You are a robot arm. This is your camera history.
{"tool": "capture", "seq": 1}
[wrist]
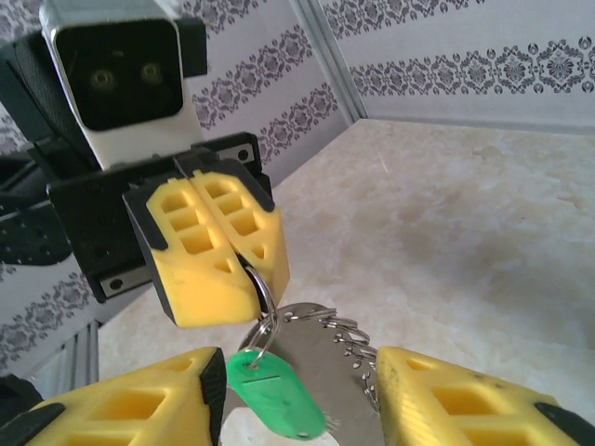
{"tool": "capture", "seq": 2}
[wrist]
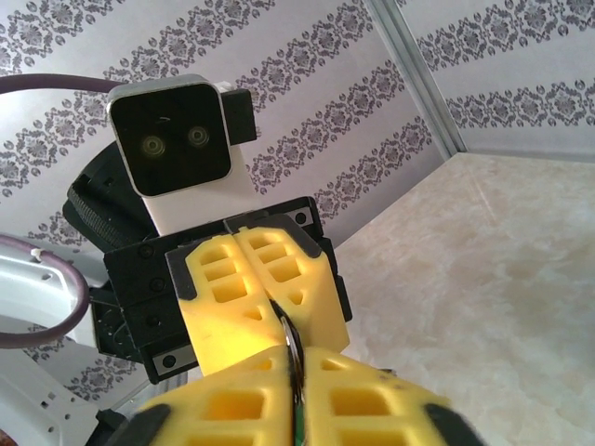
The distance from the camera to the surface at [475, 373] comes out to 14.1 in.
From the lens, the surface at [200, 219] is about 6.6 in away.
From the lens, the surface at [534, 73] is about 21.0 in away.
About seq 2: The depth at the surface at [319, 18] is 27.0 in.
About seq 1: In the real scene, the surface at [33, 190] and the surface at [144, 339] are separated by 16.5 in, point to point.
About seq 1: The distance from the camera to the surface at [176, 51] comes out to 5.6 in.
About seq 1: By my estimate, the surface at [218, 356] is 3.5 in from the camera.
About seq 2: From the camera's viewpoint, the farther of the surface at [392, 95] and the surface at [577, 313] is the surface at [392, 95].
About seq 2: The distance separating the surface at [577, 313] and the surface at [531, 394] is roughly 3.8 in.
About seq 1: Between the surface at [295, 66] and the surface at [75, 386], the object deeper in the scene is the surface at [295, 66].
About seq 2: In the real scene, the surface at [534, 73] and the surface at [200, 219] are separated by 22.9 in, point to point.
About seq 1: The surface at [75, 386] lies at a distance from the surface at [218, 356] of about 25.4 in.
